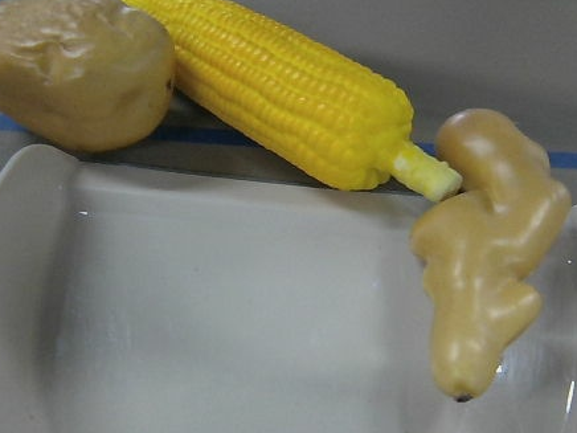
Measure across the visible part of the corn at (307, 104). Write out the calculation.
True size ~ 14.4 cm
Endpoints: (164, 26), (457, 187)
Size in the image = sqrt((457 - 164)**2 + (187 - 26)**2) = 334 px
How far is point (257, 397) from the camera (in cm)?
21.4
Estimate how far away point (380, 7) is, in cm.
34.8
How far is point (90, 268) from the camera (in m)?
0.242
